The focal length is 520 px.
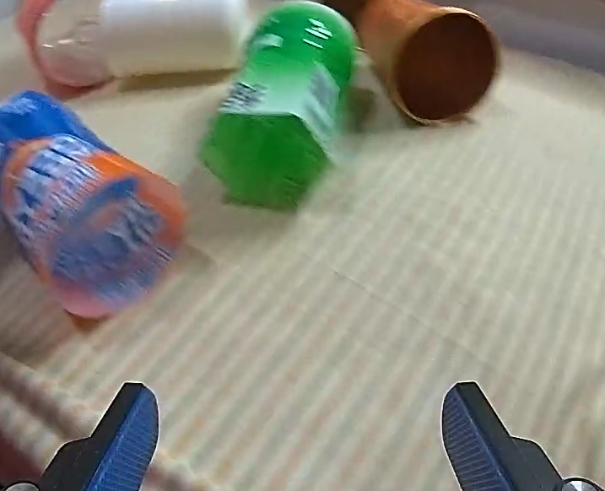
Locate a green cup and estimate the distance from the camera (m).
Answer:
(285,109), 0.213 m

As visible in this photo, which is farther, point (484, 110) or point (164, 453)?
point (484, 110)

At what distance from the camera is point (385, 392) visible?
7.20 inches

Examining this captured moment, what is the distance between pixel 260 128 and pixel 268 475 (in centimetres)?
13.8

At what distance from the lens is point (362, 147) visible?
0.926ft

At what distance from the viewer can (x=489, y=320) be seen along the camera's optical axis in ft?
0.661

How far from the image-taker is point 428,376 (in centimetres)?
18.6

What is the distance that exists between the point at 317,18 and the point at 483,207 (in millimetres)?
135

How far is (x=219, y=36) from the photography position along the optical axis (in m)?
0.312

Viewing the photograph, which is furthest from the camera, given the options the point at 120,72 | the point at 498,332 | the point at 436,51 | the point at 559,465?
the point at 120,72

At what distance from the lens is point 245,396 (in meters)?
0.184

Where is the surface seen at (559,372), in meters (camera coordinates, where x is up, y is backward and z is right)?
(-0.049, -0.182, 0.101)

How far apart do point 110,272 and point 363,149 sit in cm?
15.1

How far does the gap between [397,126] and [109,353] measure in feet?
0.658

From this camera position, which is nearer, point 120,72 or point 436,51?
point 436,51

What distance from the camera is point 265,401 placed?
18.2 centimetres

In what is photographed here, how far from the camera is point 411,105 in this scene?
298mm

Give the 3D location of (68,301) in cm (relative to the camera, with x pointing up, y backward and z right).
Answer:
(-2.2, -19.2, -9.3)

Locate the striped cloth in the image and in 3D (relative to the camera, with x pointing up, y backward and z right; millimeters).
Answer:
(564,285), at (-17, -211, 117)
